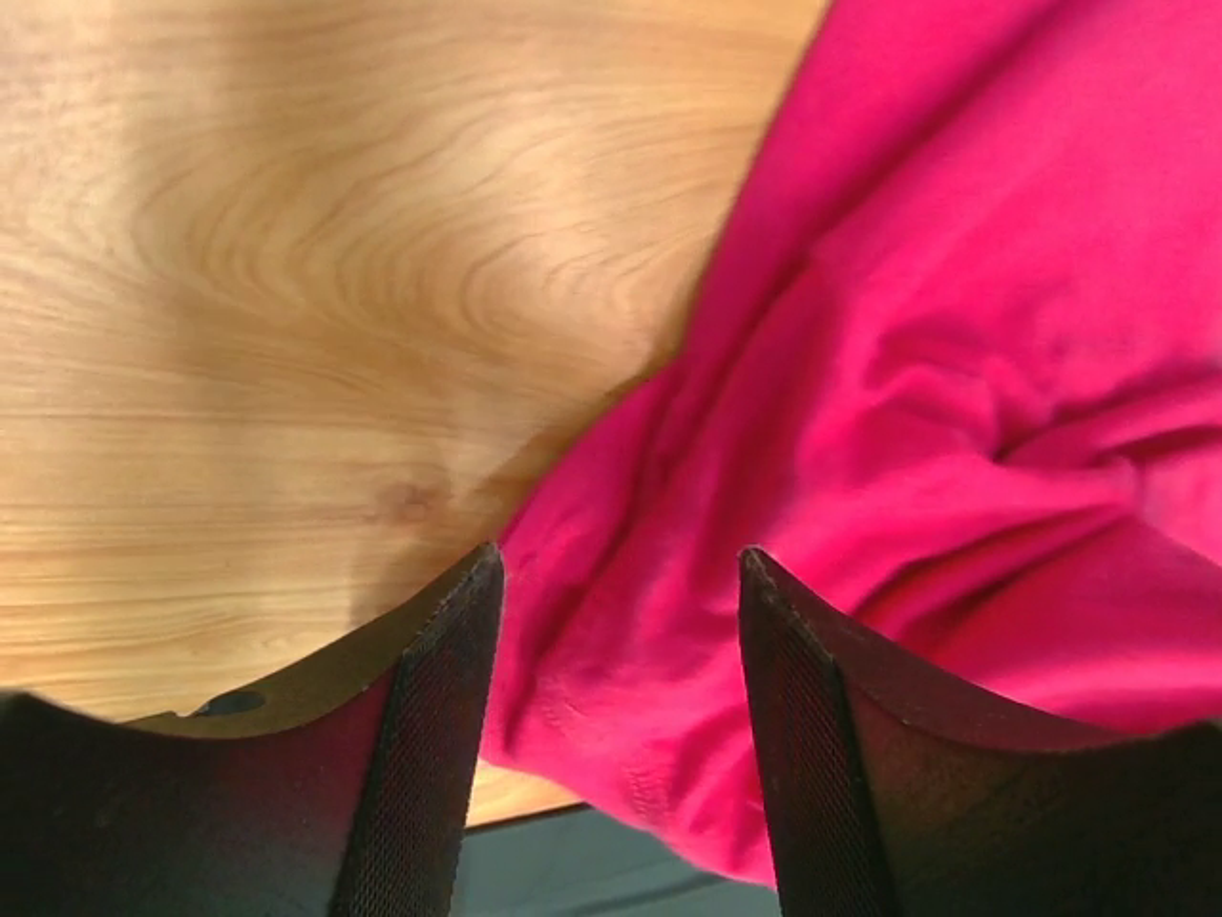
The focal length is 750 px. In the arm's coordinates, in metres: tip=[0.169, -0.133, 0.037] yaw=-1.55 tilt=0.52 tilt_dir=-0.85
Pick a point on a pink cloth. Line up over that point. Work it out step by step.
Pink cloth: pixel (940, 392)
Where the gripper would land: (574, 502)
Error right in the picture ≈ 0.079 m
Error up in the picture ≈ 0.023 m
Picture right, in the arm's axes = (cos(yaw), sin(yaw)) = (cos(-1.55), sin(-1.55)) = (0.021, -1.000)
Picture up, in the arm's axes = (-sin(yaw), cos(yaw)) = (1.000, 0.021)
Move = error right * picture right + error up * picture up = 0.079 * (0.021, -1.000) + 0.023 * (1.000, 0.021) = (0.025, -0.079) m
New position = tip + move = (0.169, -0.133) + (0.025, -0.079) = (0.194, -0.212) m
Length of the move = sqrt(0.025^2 + (-0.079)^2) = 0.083 m
Already lined up (within 0.02 m)? 0.083 >= 0.02, so no
